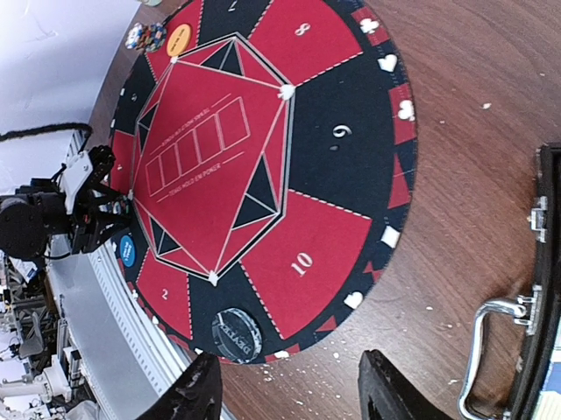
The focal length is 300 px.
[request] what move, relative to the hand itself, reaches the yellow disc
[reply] 145 millimetres to the left / 157 millimetres up / 340 millimetres forward.
